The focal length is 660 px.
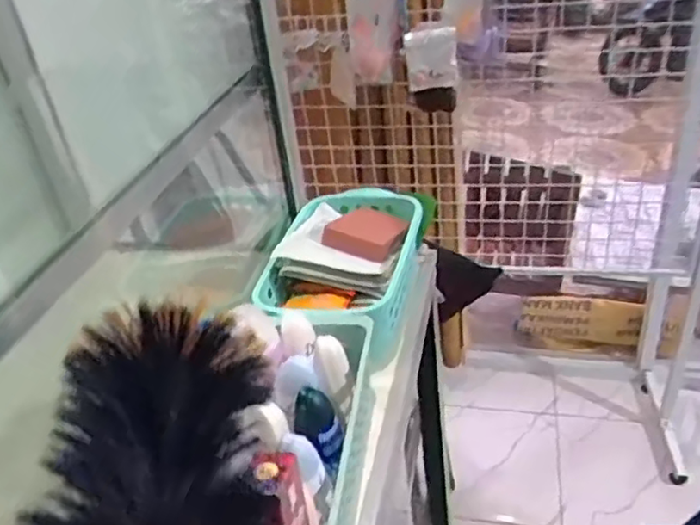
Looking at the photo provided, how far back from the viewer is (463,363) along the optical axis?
194.8 cm

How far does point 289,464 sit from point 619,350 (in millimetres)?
1871

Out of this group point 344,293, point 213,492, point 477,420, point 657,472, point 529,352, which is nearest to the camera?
point 213,492

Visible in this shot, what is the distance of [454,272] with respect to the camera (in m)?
1.117

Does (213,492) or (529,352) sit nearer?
(213,492)

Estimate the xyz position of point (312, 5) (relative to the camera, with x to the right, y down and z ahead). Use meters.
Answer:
(-0.076, -0.525, 1.339)

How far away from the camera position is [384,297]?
625 millimetres

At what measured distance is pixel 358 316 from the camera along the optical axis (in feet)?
1.911

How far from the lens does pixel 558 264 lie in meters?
1.652

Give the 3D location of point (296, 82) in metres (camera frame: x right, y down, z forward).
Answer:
(-0.115, -0.389, 1.415)

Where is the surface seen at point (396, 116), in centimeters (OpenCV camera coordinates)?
(10.2, -31.9, 143.3)

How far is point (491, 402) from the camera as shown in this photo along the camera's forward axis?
1922 mm

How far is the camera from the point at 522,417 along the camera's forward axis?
6.221 feet

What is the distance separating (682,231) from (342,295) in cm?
138.1

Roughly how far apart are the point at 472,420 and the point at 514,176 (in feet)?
2.310

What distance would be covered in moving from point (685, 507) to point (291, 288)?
1.396m

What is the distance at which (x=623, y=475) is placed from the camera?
1.707 meters

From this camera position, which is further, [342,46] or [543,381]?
[543,381]

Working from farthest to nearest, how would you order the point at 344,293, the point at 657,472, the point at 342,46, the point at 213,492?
the point at 657,472, the point at 342,46, the point at 344,293, the point at 213,492

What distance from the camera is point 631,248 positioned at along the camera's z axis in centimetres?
172.1

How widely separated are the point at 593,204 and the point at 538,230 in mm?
870

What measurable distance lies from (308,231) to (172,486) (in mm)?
404

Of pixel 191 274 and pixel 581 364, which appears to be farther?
pixel 581 364
